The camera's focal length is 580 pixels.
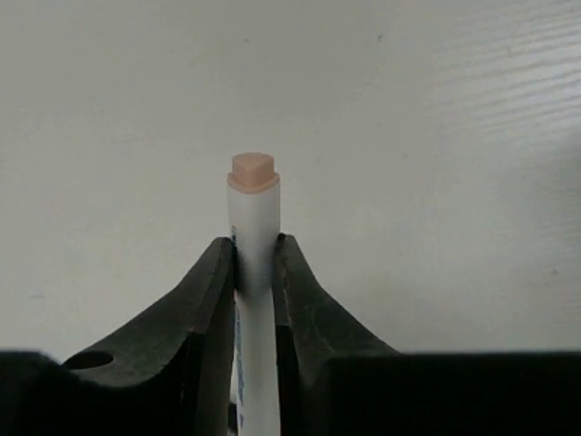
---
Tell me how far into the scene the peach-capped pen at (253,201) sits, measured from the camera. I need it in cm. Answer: 14.6
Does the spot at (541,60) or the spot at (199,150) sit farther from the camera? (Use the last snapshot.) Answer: spot at (199,150)
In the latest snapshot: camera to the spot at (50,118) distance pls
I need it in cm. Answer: 37.2
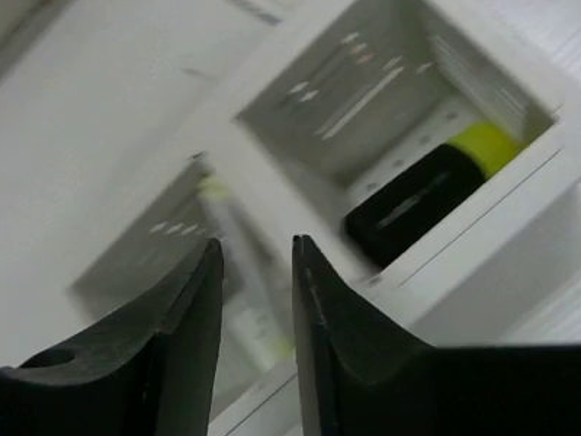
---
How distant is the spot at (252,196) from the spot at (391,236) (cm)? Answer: 4.8
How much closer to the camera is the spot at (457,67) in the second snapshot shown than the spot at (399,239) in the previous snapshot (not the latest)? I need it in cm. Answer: 5.8
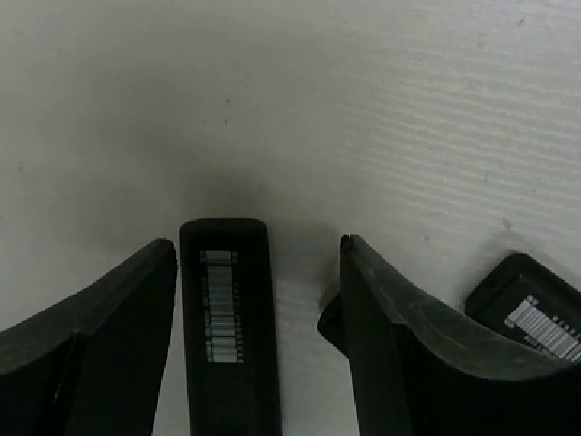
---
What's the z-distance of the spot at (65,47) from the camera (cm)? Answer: 14.7
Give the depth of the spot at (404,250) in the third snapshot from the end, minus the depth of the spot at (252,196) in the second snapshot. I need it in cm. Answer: 9.0
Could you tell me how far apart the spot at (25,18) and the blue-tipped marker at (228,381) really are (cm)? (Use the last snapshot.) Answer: 11.1
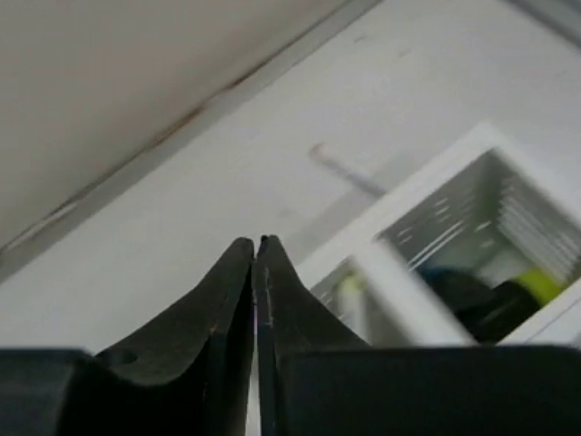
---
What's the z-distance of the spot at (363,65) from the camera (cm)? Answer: 49.2
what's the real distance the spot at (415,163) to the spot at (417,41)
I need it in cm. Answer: 12.0
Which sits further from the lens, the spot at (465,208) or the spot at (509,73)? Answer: spot at (509,73)
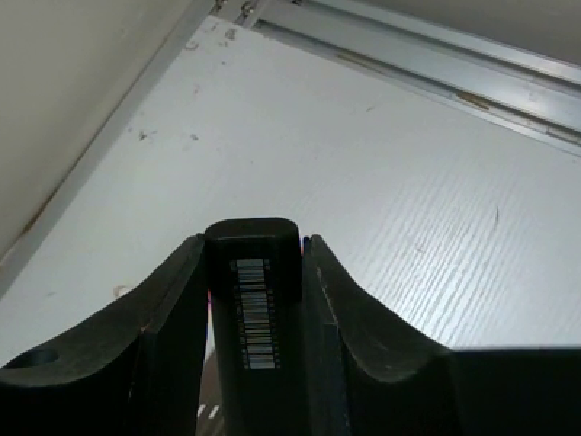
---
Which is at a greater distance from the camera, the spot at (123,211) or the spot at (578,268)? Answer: spot at (123,211)
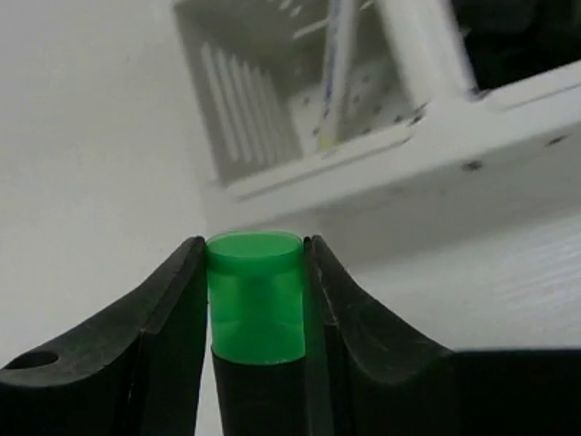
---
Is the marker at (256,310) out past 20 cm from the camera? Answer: no
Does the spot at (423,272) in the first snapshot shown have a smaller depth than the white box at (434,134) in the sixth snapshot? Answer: no
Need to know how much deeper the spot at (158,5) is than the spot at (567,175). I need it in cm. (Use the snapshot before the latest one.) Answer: 13.0
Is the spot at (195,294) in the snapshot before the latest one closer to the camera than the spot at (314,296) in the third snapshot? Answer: yes
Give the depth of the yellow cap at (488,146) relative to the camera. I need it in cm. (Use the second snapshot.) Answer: 21.4
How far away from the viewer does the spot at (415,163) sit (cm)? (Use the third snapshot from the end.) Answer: 44.1
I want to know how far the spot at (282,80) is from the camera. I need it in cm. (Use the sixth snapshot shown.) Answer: 29.2
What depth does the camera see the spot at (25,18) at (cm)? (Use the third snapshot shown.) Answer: 14.5
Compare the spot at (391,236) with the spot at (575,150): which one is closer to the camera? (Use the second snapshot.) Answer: spot at (575,150)
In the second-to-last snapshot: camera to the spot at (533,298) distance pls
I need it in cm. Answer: 30.1
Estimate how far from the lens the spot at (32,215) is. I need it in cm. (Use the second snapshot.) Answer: 39.7
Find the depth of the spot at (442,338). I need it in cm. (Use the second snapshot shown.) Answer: 29.4
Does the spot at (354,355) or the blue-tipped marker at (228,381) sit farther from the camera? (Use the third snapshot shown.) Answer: blue-tipped marker at (228,381)
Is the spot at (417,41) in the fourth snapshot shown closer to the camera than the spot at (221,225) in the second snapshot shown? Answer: no
